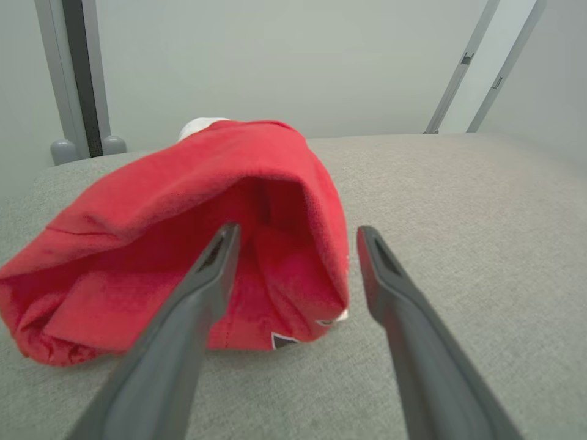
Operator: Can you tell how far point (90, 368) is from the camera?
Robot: I'd say 15.3 centimetres.
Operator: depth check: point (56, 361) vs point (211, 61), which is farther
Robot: Point (211, 61) sits farther back.
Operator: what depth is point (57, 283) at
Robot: 13.2 centimetres from the camera.
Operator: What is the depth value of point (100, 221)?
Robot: The camera is 11.2 centimetres from point (100, 221).
